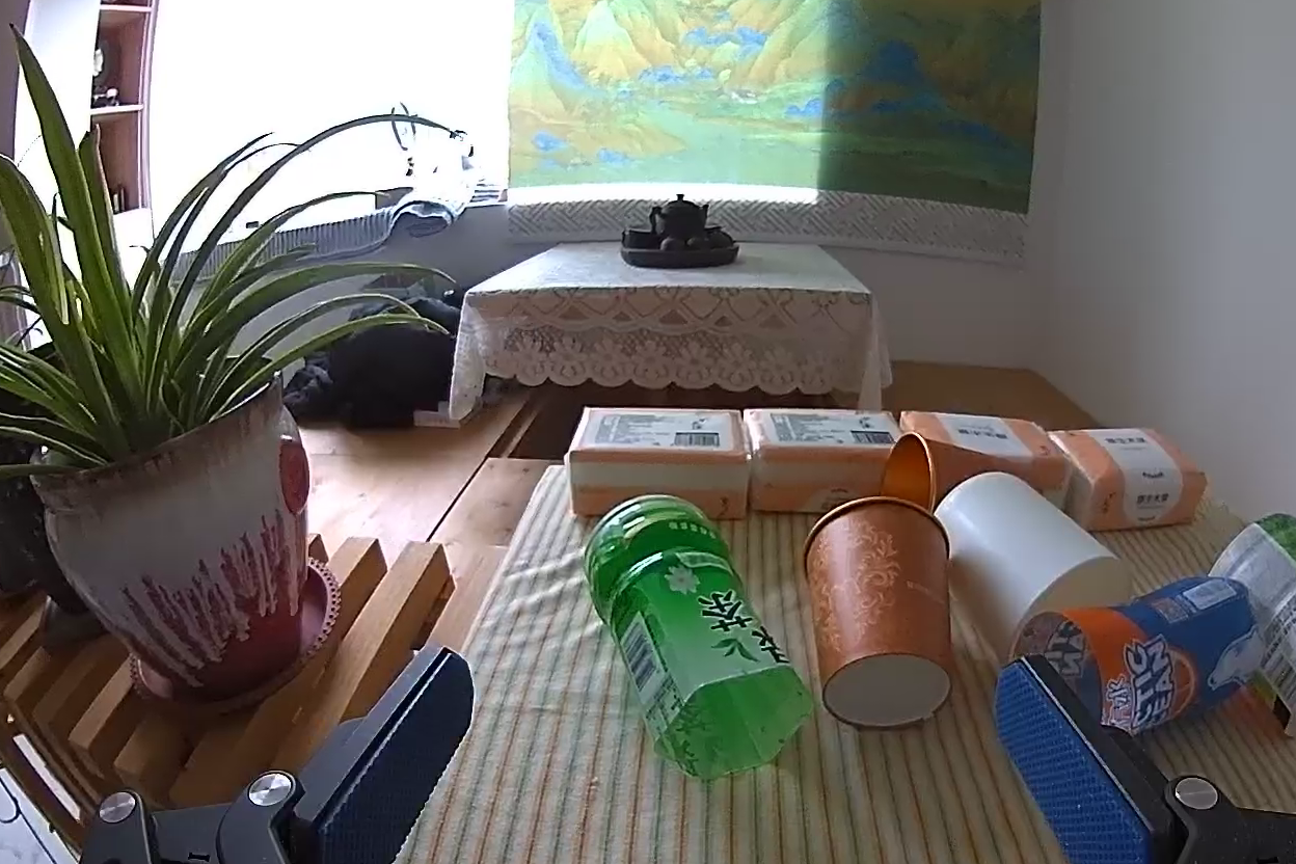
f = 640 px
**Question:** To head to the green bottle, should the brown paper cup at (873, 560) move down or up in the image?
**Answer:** down

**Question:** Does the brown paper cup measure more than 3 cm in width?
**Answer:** yes

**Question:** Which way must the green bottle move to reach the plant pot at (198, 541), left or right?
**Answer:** left

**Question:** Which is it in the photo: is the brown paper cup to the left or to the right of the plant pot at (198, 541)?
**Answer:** right

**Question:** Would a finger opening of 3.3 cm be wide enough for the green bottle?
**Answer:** no

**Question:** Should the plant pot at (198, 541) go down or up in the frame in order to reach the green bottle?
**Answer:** down

